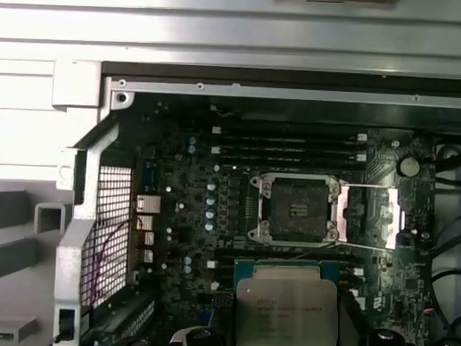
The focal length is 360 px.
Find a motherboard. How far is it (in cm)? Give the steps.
Position in the image: (245, 189)
Edges: (137, 221), (430, 235)
Apparent size = √((430 - 137)² + (235 - 221)²) = 293 px
Physical size ≈ 29.9 cm
Depth = focal length · physical size / apparent size = 360 · 29.9 / 293 = 36.7 cm
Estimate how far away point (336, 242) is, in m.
0.367
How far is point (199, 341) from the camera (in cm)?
10.5
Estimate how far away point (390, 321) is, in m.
0.368
